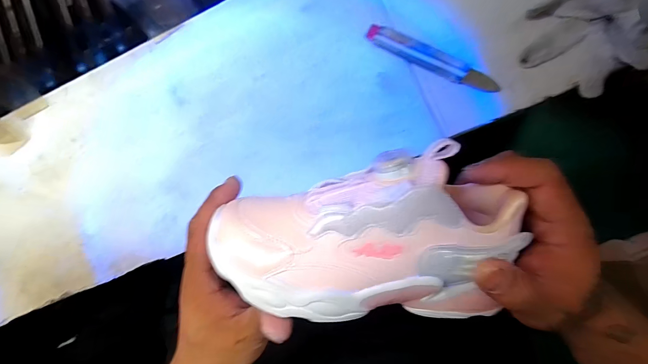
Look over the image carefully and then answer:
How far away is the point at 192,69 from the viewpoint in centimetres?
41.3

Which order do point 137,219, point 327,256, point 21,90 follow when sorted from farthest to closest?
point 21,90, point 137,219, point 327,256

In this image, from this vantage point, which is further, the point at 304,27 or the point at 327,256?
the point at 304,27

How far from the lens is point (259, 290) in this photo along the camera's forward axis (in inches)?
7.29

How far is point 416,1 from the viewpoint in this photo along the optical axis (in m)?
0.37

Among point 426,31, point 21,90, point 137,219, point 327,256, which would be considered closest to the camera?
point 327,256

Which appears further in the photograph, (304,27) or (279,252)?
(304,27)

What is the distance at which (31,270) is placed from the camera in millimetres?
451

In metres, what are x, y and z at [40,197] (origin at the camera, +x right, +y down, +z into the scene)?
(-0.428, 0.023, 0.450)

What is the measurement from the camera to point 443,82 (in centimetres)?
36.2

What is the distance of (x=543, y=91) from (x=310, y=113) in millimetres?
273

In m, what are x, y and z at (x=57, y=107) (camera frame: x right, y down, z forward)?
(-0.396, -0.111, 0.444)

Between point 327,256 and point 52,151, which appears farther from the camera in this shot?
point 52,151

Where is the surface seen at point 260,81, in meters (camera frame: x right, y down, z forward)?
(-0.084, -0.134, 0.398)

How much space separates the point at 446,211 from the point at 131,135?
434mm

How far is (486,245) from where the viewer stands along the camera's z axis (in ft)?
0.60

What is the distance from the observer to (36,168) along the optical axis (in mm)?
448

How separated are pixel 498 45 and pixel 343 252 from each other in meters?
0.32

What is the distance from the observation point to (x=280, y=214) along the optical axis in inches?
7.71

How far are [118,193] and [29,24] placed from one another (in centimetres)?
37.7

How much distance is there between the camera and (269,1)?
0.40m

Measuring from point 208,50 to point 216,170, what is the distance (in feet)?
0.55
